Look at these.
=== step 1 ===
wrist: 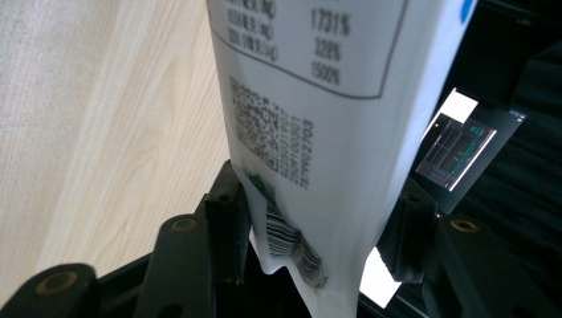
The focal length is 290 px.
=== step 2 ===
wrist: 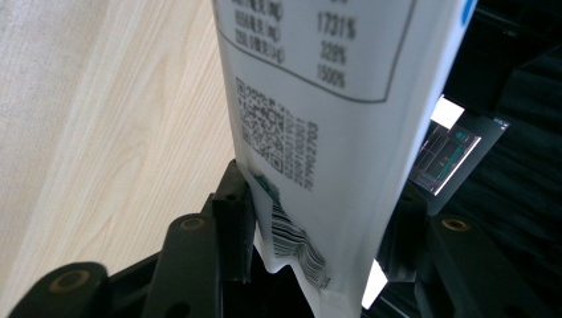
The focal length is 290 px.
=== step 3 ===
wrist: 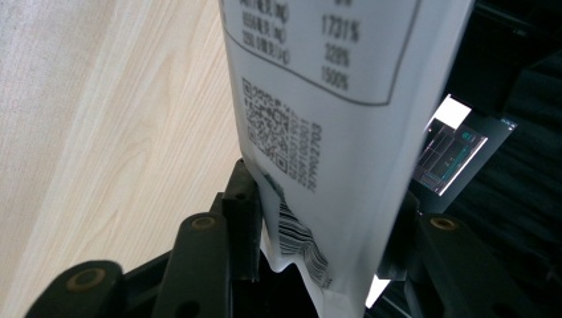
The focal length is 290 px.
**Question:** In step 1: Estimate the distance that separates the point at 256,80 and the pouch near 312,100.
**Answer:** 0.013m

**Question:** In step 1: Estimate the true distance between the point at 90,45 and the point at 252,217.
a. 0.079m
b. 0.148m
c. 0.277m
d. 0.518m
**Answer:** b. 0.148m

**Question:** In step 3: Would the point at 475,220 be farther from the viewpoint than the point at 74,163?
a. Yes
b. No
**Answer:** a. Yes

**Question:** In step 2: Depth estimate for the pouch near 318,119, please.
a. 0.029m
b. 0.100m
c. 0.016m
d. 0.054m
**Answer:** d. 0.054m

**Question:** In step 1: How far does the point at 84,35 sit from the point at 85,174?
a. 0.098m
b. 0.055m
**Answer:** a. 0.098m

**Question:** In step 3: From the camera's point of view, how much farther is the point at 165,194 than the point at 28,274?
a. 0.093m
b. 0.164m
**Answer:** a. 0.093m

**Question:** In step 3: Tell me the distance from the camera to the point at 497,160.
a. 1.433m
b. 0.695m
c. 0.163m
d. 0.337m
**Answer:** a. 1.433m

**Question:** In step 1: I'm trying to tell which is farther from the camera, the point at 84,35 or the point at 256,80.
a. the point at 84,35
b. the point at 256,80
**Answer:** a. the point at 84,35

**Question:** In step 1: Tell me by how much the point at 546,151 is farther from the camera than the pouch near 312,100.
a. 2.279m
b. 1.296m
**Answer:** b. 1.296m

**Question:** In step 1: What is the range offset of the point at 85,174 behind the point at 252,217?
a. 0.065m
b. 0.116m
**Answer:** b. 0.116m

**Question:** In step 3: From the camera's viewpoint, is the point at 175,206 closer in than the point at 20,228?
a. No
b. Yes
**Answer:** a. No

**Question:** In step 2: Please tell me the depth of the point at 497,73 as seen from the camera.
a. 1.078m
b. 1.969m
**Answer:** a. 1.078m

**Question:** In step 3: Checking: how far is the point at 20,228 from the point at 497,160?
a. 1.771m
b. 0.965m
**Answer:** a. 1.771m

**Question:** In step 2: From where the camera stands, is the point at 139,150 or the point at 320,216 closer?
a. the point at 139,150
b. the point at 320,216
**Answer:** b. the point at 320,216

